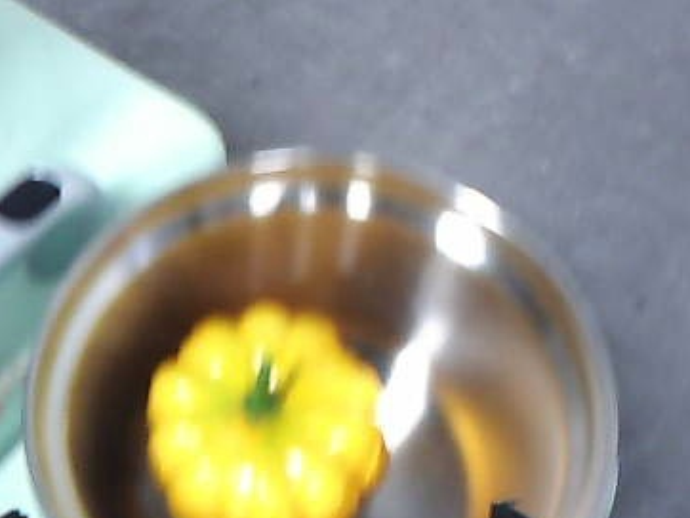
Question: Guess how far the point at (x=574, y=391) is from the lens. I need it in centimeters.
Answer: I'd say 23.5 cm.

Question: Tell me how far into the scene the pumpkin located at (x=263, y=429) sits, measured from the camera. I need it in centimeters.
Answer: Depth: 25.7 cm.

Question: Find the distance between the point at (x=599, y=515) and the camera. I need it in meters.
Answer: Looks like 0.216 m.

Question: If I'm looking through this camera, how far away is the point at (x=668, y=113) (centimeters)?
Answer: Depth: 47.9 cm.

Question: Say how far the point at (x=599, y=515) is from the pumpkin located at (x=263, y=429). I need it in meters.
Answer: I'd say 0.097 m.

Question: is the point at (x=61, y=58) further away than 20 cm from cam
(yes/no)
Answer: yes

